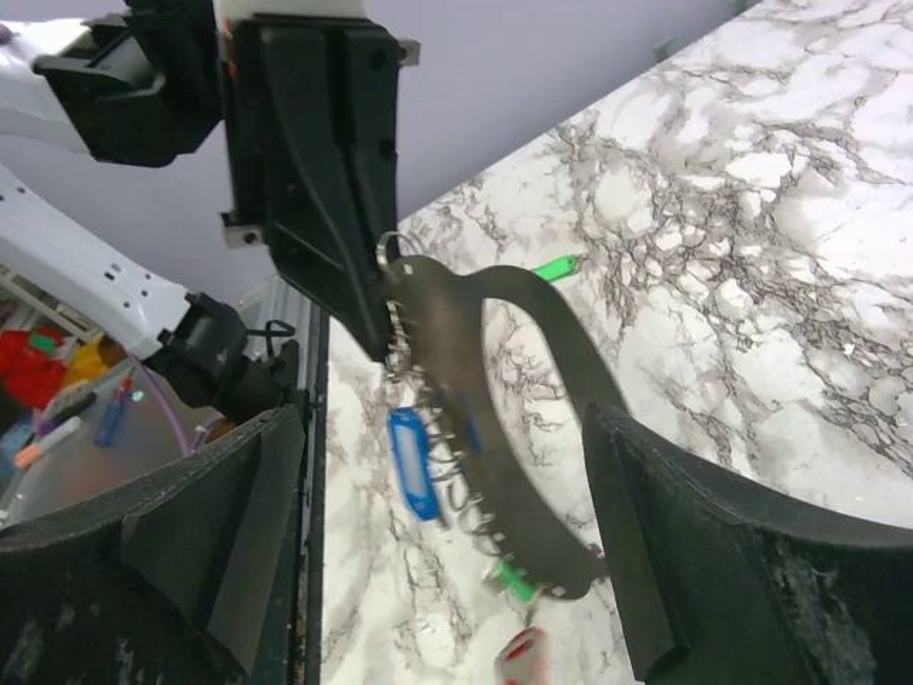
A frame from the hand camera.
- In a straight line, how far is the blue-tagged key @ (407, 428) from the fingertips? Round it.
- 7 cm
